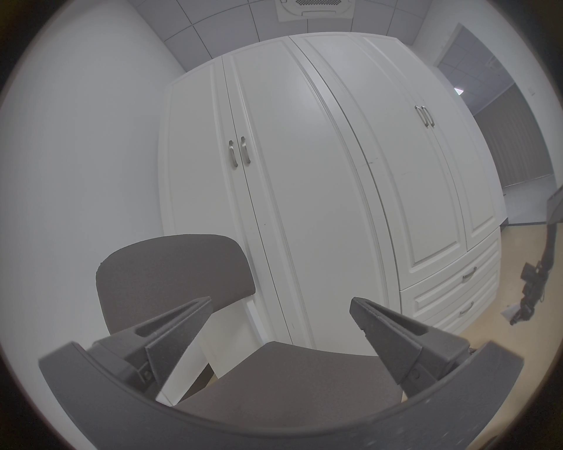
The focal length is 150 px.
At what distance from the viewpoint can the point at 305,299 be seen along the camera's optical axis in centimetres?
44.7

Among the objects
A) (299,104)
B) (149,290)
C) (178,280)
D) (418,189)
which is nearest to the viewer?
(149,290)

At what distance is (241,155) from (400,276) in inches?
26.64

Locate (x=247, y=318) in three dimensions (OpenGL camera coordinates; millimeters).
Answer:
(-113, -320, -463)

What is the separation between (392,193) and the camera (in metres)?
0.420

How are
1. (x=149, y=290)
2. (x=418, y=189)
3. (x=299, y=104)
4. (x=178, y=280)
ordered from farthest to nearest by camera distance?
1. (x=299, y=104)
2. (x=418, y=189)
3. (x=178, y=280)
4. (x=149, y=290)

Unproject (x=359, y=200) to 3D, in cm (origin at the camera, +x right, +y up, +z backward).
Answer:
(24.4, 7.8, -43.4)

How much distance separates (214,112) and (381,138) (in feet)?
2.138

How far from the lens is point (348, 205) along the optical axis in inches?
17.25

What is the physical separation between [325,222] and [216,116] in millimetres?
588

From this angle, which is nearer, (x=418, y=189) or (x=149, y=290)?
(x=149, y=290)

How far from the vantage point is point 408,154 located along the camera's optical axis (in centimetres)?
41.2

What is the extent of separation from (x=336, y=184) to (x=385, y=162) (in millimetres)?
199

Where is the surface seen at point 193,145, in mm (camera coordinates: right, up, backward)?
(-352, 321, -513)

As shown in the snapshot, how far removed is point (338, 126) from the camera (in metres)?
0.446

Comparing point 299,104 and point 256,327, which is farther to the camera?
point 299,104

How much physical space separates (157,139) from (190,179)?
0.418 m

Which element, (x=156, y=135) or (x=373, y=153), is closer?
(x=373, y=153)

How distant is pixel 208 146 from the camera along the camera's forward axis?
0.503m

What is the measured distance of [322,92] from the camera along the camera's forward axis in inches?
17.92

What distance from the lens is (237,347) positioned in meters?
0.465

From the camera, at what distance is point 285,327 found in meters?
0.452

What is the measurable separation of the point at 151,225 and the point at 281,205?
58.4 centimetres
